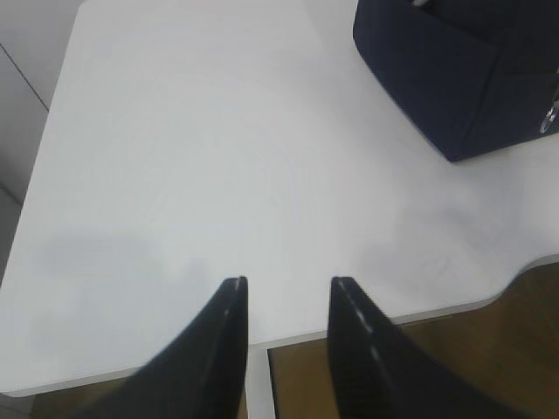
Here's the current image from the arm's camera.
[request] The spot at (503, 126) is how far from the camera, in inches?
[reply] 14.4 inches from the camera.
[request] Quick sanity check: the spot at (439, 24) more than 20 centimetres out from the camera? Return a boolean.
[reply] true
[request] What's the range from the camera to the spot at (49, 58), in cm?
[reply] Looks like 74.9 centimetres.
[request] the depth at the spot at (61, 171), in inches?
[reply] About 18.3 inches from the camera.
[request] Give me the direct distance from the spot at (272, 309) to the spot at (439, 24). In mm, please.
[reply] I'd say 262 millimetres.
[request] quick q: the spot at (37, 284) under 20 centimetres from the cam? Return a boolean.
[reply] false
